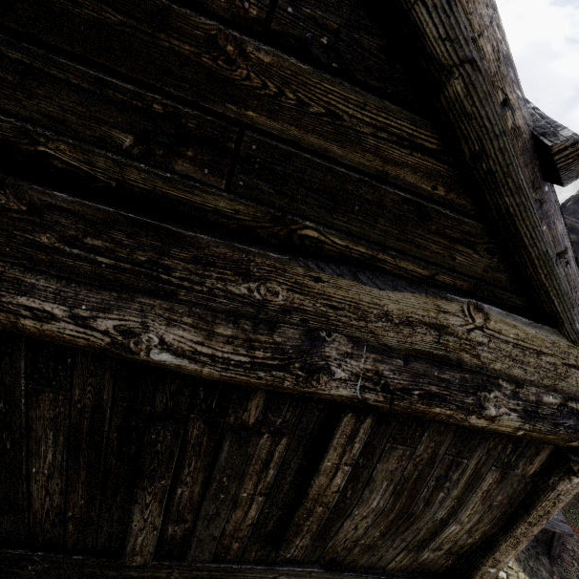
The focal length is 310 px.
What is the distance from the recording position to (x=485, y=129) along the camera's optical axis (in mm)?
1247

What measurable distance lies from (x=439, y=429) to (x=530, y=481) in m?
1.15

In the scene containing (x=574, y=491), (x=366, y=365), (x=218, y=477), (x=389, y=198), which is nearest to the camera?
(x=389, y=198)

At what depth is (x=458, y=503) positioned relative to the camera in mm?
2552

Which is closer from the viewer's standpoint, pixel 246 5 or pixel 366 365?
pixel 246 5

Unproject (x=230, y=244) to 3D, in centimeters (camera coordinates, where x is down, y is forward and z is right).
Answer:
(-23, 152, -29)

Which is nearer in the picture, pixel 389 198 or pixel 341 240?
pixel 389 198

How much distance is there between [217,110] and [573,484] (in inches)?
143

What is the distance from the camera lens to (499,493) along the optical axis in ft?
8.44

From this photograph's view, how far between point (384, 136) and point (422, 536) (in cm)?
330

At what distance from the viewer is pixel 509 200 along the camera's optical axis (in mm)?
1424

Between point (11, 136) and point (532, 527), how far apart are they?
451cm

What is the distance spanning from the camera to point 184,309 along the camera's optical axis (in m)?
1.62

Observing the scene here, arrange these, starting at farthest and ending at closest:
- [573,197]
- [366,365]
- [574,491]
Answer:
[573,197] → [574,491] → [366,365]

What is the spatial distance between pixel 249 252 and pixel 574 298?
6.27ft

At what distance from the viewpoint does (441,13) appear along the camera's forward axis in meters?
1.04

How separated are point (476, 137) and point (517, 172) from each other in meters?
0.27

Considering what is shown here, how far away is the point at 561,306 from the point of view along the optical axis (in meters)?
1.81

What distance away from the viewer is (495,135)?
1258mm

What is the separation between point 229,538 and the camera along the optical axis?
2569 mm

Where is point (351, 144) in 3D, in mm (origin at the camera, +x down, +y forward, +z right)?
(-638, 1354, 271)

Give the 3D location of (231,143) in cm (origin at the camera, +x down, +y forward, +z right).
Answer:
(-64, 134, -25)

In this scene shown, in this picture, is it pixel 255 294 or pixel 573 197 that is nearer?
pixel 255 294
